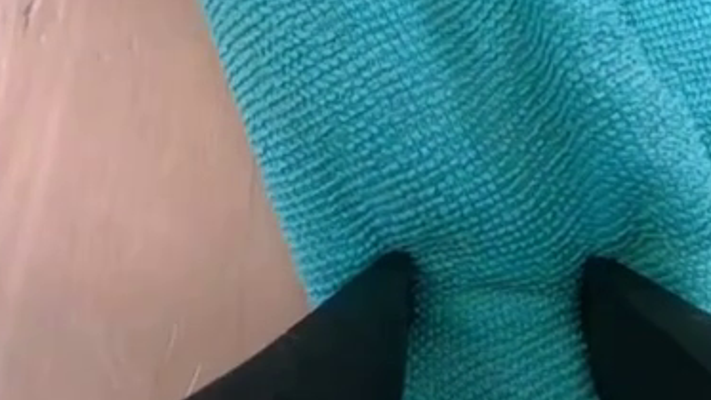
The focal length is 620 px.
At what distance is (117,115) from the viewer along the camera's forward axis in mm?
110

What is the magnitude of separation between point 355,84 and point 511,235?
35 millimetres

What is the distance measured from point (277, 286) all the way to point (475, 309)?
0.111ft

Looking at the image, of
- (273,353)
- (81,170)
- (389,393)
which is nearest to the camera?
(273,353)

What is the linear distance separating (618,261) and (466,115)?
3.5 centimetres

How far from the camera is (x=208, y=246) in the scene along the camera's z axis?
0.108 meters

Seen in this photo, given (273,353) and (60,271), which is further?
(60,271)

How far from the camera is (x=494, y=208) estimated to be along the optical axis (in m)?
0.098

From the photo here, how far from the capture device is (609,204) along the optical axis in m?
0.096

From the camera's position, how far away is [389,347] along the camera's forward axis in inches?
3.50

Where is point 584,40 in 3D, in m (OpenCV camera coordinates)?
(0.037, -0.026, 0.095)

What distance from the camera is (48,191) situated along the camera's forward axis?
0.362 ft

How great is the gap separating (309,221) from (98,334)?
1.58 inches

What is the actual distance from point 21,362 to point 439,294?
0.070 metres

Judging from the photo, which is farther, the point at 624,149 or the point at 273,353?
the point at 624,149

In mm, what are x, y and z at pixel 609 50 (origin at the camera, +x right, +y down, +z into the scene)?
(41, -24, 95)

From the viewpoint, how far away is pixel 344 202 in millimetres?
101

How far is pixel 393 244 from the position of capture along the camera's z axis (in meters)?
0.101

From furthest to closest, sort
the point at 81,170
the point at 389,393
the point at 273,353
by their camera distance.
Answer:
1. the point at 81,170
2. the point at 389,393
3. the point at 273,353

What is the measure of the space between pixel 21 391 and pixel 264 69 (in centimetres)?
6.6

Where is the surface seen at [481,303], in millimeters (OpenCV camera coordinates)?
(21, 17, 99)

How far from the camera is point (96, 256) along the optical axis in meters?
0.109

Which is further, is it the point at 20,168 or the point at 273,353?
the point at 20,168
